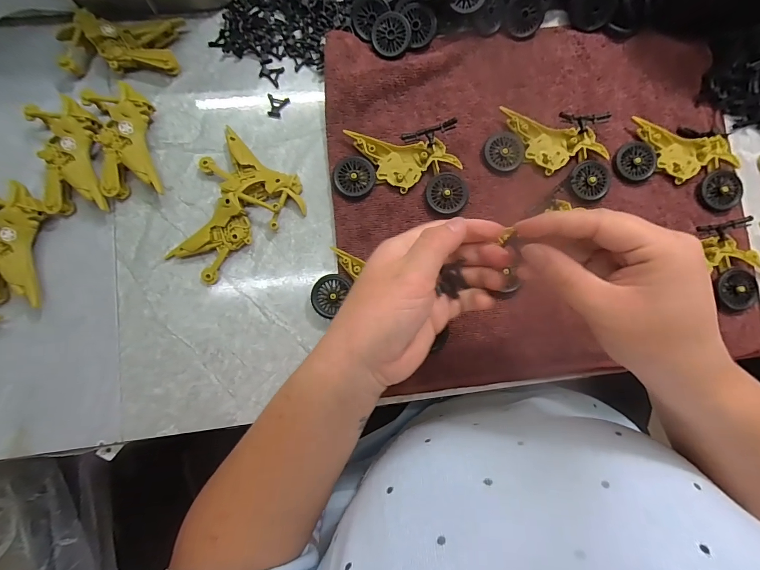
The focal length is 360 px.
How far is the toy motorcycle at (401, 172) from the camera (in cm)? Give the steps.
Endpoints: (333, 168), (462, 168)
True size ≈ 11.6 cm
Apparent size = 462 - 333 = 129 px
Depth = focal length · true size / apparent size = 360 · 11.6 / 129 = 32.4 cm
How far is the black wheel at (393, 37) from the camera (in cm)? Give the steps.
Endpoints: (390, 10), (390, 59)
True size ≈ 4.6 cm
Apparent size = 59 - 10 = 49 px
Depth = focal length · true size / apparent size = 360 · 4.6 / 49 = 33.8 cm
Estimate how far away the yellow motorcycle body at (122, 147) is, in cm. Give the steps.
Endpoints: (122, 81), (145, 183)
True size ≈ 9.2 cm
Apparent size = √((145 - 122)² + (183 - 81)²) = 105 px
Depth = focal length · true size / apparent size = 360 · 9.2 / 105 = 31.5 cm
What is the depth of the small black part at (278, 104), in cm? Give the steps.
Endpoints: (271, 94), (271, 118)
True size ≈ 2.2 cm
Apparent size = 118 - 94 = 24 px
Depth = focal length · true size / apparent size = 360 · 2.2 / 24 = 33.0 cm
